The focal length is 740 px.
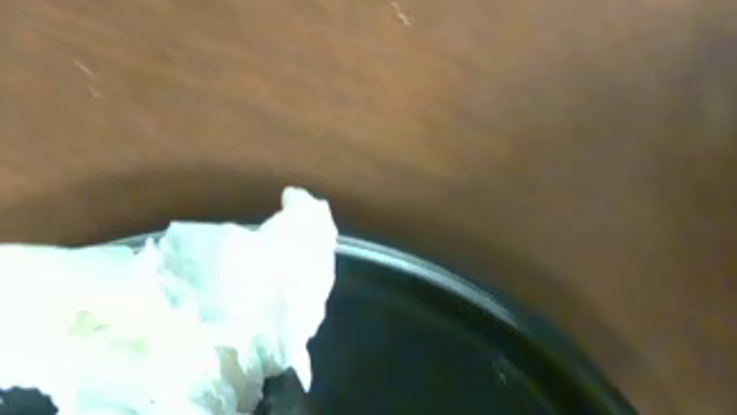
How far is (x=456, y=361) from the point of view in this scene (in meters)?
0.29

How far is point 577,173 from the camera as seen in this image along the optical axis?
0.33 metres

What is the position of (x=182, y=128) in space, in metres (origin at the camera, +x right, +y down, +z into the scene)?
(-0.071, -0.030, 0.271)

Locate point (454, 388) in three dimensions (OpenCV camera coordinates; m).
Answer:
(0.031, 0.068, 0.293)

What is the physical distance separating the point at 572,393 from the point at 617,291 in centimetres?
5.2

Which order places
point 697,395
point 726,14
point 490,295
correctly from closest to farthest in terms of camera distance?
point 490,295, point 697,395, point 726,14

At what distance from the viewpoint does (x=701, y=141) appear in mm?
351

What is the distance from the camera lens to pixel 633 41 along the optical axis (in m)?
0.34

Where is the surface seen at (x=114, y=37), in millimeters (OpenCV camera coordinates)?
(-96, -64, 265)

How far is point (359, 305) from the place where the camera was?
0.28 meters

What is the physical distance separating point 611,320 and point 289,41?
6.85 inches

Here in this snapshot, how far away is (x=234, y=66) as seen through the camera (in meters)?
0.28

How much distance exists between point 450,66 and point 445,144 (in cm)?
3.3

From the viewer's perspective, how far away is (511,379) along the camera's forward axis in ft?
0.99

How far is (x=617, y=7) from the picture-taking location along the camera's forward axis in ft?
1.13

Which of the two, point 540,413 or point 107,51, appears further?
point 540,413

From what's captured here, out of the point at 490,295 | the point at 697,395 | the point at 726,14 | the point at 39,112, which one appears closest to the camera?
the point at 39,112

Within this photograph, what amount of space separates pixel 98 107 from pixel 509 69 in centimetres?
17.1

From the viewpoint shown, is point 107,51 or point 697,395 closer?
point 107,51

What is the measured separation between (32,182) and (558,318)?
0.21 meters

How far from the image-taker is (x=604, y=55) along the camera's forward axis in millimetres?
339

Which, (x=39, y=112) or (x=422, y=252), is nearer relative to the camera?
(x=39, y=112)

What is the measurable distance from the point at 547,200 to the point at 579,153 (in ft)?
0.09
